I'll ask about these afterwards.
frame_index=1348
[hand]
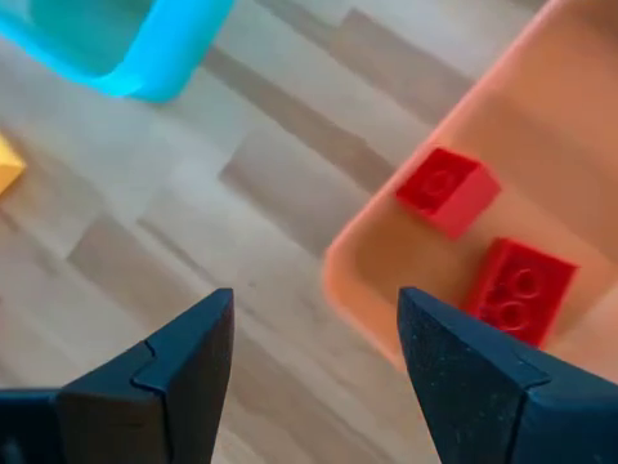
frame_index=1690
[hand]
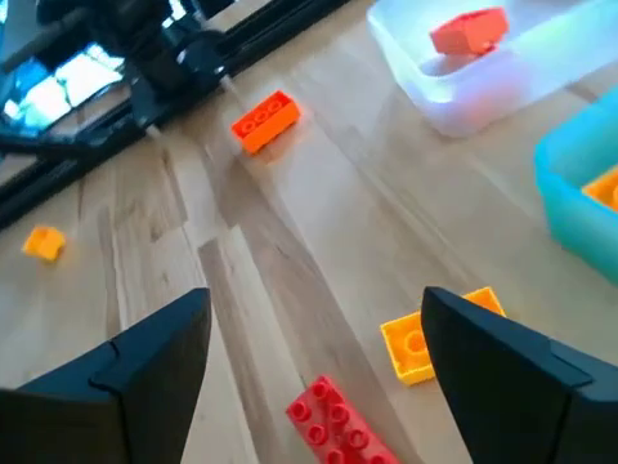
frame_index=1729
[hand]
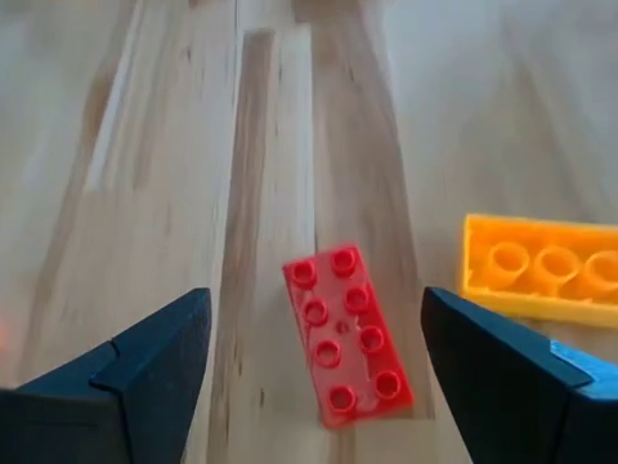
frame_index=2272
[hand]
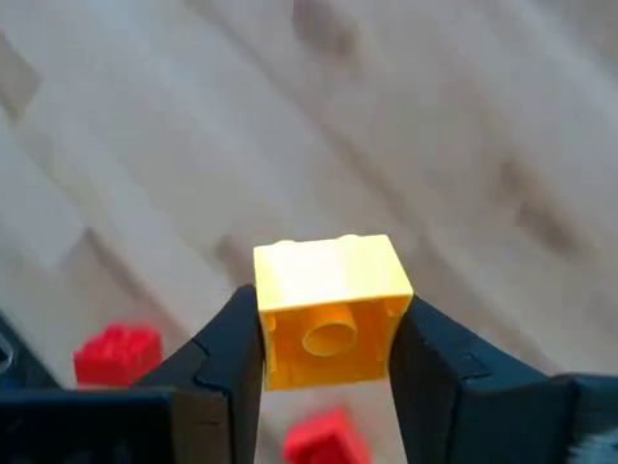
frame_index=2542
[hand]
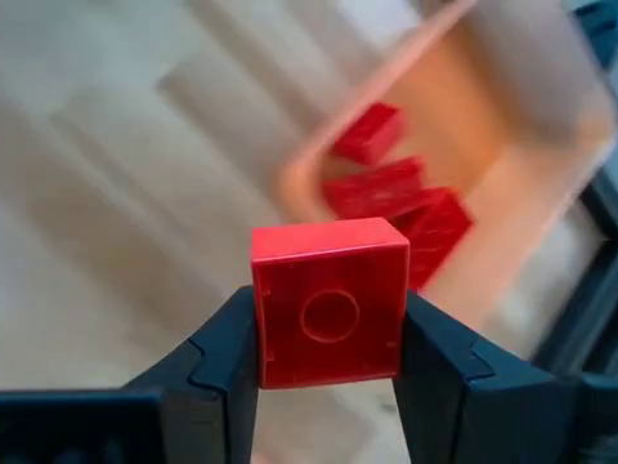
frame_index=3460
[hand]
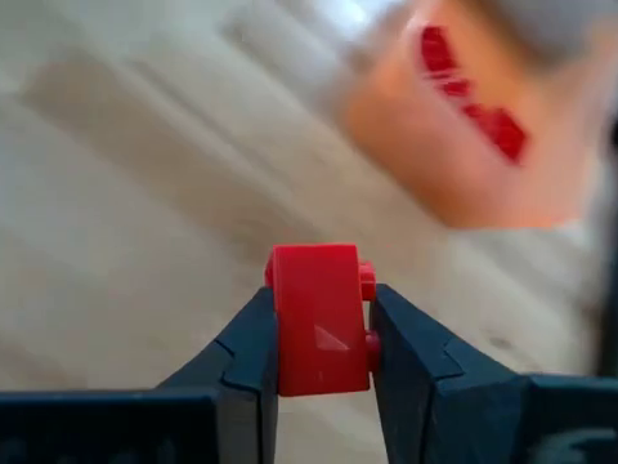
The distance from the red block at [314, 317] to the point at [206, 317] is 107 millimetres.
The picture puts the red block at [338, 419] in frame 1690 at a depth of 226 millimetres.
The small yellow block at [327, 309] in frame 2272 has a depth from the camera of 88 millimetres.
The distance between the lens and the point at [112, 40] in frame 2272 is 200 millimetres.
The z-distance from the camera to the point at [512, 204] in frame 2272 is 182 millimetres.
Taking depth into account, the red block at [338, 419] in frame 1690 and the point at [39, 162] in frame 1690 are 514 millimetres apart.
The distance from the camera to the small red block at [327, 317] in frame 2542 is 89 millimetres.
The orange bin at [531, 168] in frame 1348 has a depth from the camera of 213 millimetres.
